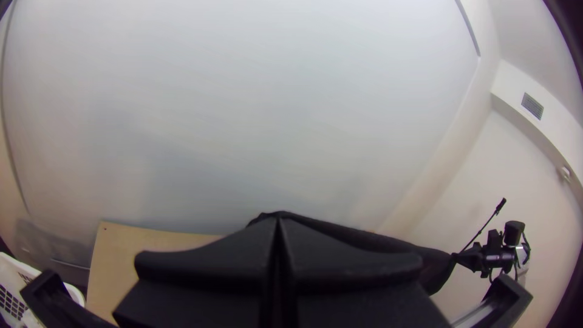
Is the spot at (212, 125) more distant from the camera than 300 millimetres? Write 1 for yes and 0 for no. 1
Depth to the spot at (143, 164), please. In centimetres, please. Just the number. 45.3
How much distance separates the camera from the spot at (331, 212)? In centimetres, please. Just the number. 87.2
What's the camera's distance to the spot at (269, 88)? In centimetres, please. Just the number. 46.5
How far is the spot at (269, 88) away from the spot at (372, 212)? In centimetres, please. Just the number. 90.4
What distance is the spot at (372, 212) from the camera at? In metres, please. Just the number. 1.046
